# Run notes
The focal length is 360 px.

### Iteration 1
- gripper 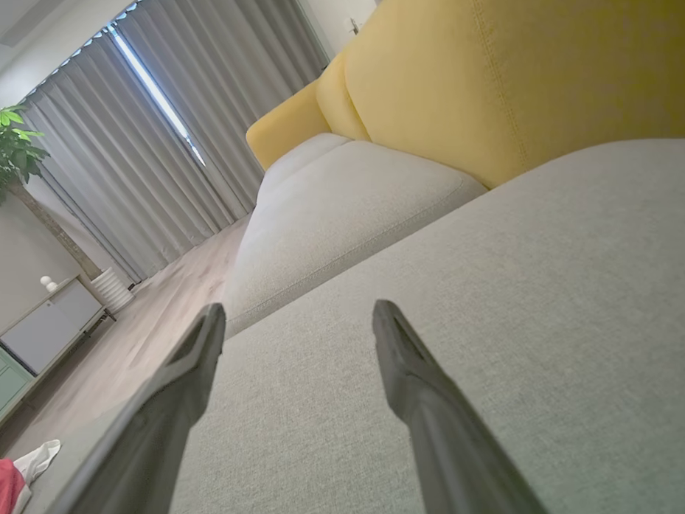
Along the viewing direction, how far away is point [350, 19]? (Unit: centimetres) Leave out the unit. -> 211
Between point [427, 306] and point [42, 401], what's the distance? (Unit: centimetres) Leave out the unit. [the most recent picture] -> 273
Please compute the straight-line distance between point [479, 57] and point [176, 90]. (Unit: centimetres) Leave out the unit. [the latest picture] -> 350

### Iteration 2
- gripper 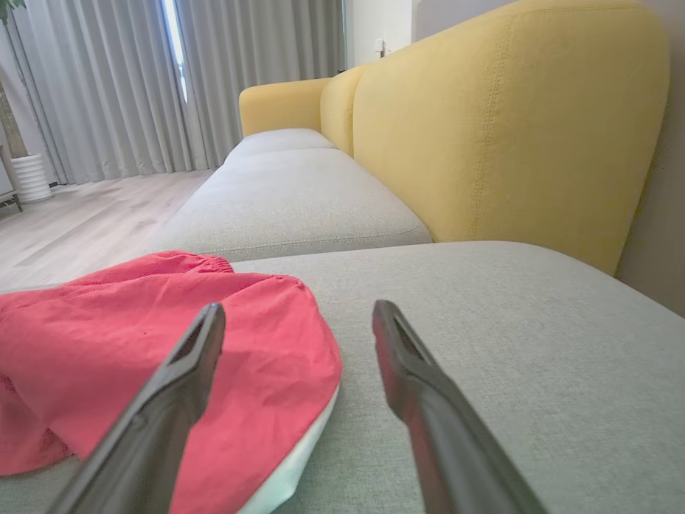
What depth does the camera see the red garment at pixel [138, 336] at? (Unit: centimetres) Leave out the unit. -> 20
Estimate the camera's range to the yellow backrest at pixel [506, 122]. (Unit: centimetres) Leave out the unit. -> 59

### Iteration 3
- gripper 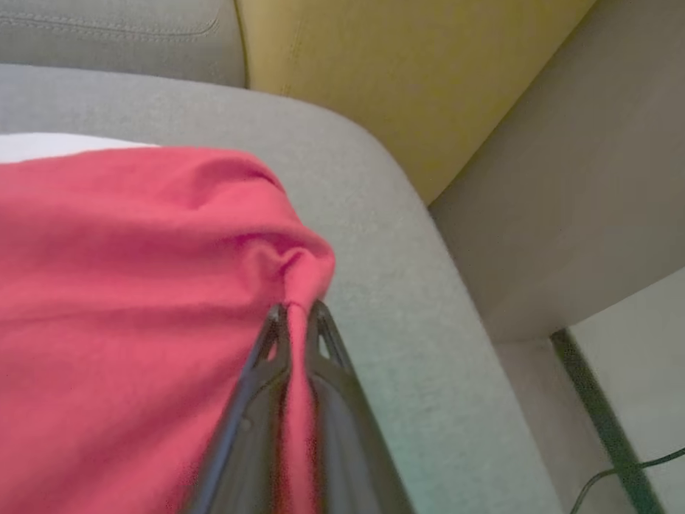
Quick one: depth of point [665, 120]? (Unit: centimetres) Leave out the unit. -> 36

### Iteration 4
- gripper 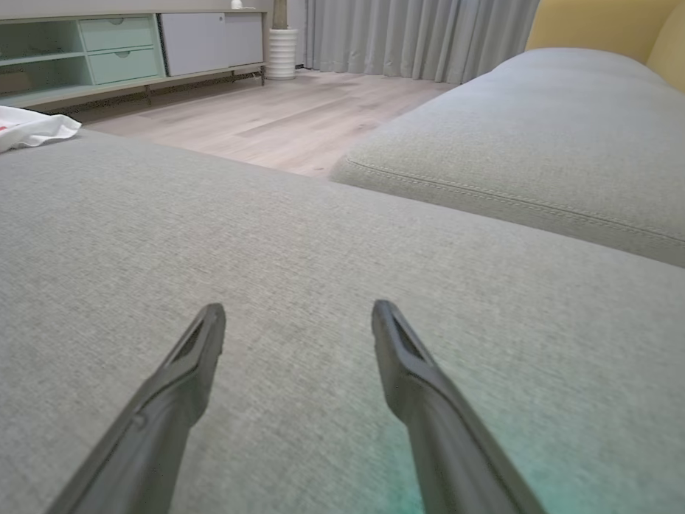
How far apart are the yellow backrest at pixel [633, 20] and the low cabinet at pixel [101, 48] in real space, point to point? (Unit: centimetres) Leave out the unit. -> 267
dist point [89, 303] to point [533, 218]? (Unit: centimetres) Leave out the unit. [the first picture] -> 321

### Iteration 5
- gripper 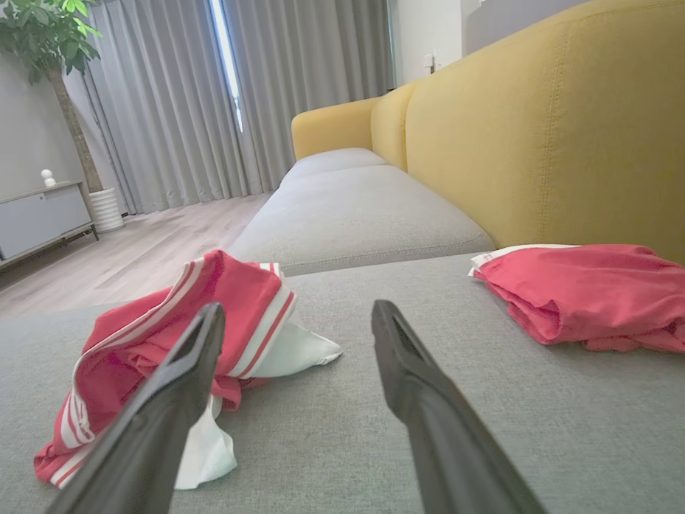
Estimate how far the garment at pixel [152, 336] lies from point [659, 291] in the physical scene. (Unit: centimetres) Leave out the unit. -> 39
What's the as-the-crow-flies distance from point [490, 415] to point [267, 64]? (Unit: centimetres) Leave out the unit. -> 382

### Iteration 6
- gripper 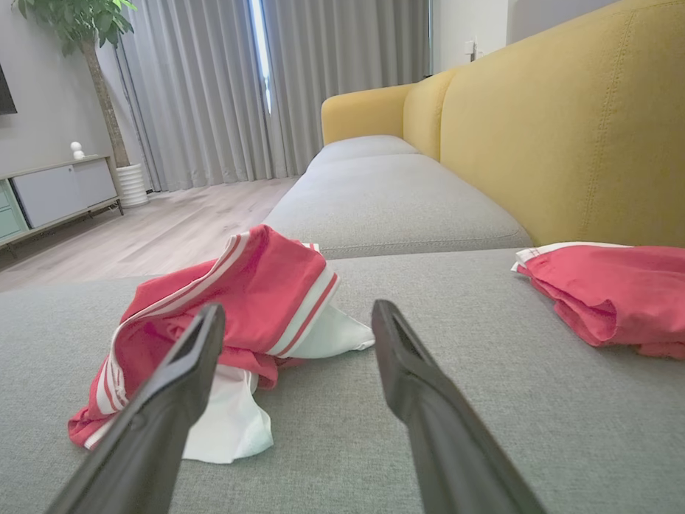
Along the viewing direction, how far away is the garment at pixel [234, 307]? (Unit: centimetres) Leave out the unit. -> 23
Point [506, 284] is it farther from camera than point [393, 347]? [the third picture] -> Yes.
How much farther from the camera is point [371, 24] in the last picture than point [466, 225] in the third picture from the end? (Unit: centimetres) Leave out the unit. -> 313
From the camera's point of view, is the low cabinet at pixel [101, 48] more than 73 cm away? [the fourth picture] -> Yes.
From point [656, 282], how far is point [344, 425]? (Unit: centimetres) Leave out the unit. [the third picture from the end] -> 19
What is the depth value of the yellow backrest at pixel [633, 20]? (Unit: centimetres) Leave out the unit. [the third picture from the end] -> 200
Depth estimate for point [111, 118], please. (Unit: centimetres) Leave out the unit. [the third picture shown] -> 21
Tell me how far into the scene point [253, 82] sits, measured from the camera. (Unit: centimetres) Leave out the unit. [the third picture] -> 42
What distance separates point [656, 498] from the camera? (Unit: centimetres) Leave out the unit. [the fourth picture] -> 10
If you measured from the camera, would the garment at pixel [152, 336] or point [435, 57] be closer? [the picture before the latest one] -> garment at pixel [152, 336]
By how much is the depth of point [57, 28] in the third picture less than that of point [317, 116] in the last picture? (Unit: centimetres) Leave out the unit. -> 333
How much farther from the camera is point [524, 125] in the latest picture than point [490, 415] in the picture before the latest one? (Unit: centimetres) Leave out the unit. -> 54
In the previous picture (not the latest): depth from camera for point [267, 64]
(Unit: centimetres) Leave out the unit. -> 346
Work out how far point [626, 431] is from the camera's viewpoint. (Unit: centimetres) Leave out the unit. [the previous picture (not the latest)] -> 22
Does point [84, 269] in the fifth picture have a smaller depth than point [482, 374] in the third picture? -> No.
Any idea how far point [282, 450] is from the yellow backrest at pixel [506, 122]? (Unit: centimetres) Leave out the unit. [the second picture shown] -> 57
